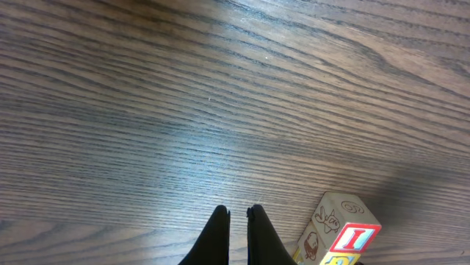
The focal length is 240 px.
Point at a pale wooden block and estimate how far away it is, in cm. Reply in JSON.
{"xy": [346, 224], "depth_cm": 15.7}
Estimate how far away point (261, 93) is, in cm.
13.7
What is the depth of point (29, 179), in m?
0.14
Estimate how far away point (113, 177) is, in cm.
15.1
